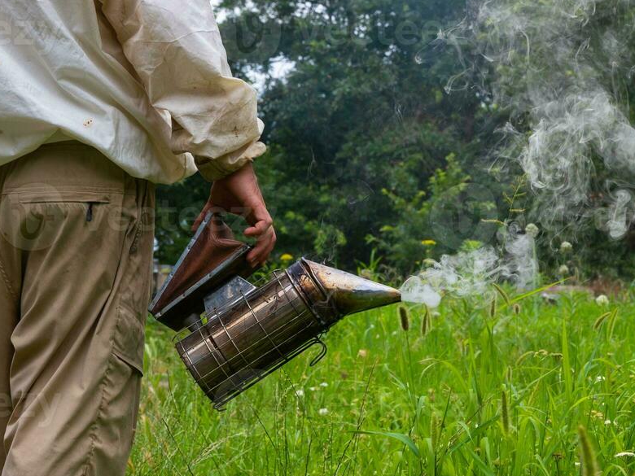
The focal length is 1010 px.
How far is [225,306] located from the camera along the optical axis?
2379 mm

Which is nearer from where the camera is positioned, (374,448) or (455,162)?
(374,448)

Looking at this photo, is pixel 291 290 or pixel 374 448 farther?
pixel 374 448

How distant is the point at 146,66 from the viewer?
2.16 metres

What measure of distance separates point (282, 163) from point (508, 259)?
46.5 ft

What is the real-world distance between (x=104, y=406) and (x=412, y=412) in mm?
1587

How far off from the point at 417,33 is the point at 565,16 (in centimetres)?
1155

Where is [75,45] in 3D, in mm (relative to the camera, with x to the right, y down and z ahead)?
(-514, -408, 2147)

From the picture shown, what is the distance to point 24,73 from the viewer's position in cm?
210

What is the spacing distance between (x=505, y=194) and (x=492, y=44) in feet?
18.3

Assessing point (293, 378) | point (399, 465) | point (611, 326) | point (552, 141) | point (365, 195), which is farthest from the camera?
point (365, 195)

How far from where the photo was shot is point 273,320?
7.71ft

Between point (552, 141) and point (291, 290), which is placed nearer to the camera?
point (291, 290)

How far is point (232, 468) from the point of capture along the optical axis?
11.1ft

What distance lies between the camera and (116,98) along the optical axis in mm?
2199

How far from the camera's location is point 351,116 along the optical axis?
1977cm

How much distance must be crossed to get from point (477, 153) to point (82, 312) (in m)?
15.9

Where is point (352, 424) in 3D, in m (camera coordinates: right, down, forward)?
(0.13, 0.66, 3.59)

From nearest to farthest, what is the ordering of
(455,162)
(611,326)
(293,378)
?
1. (611,326)
2. (293,378)
3. (455,162)

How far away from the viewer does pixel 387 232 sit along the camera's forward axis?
1824 centimetres

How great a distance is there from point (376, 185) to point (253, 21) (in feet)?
17.9

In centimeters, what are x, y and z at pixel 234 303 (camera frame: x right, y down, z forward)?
(-20, 15, 237)

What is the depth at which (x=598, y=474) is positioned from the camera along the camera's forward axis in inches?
64.2
